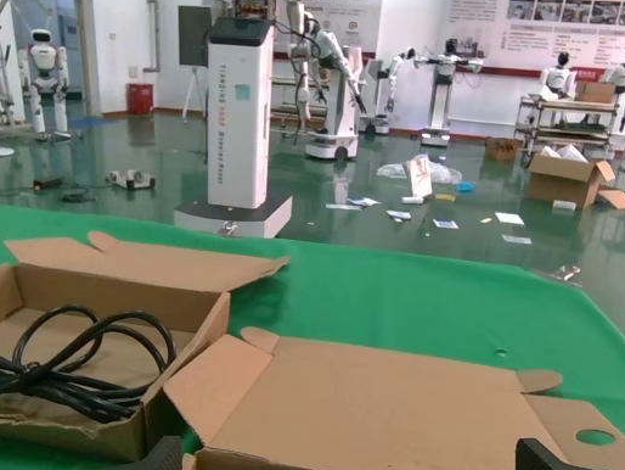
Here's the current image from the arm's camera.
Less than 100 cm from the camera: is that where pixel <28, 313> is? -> Yes
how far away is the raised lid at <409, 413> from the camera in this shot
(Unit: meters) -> The z-distance from the camera to the raised lid at <409, 413> is 0.36 m.
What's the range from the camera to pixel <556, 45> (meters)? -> The distance from the camera to pixel <556, 45> is 6.41 m.
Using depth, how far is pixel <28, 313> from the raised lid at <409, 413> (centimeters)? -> The Euclidean distance from pixel <28, 313> to the raised lid at <409, 413> measures 42 cm.
